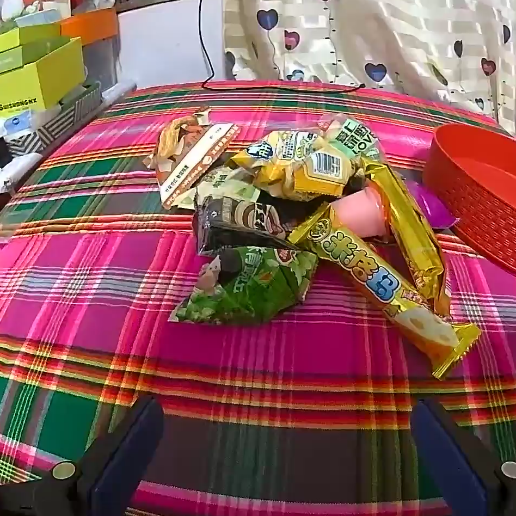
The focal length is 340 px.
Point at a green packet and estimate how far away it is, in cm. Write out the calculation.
Location: (248, 283)
Edge pixels: (243, 324), (244, 246)
Apparent span = √((244 − 243)² + (324 − 246)²) = 78 px
Physical span ≈ 4.3 cm
Distance from the camera = focal length × physical span / apparent span = 340 × 4.3 / 78 = 18.7 cm
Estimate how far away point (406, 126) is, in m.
0.413
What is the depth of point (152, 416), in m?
0.098
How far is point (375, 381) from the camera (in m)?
0.172
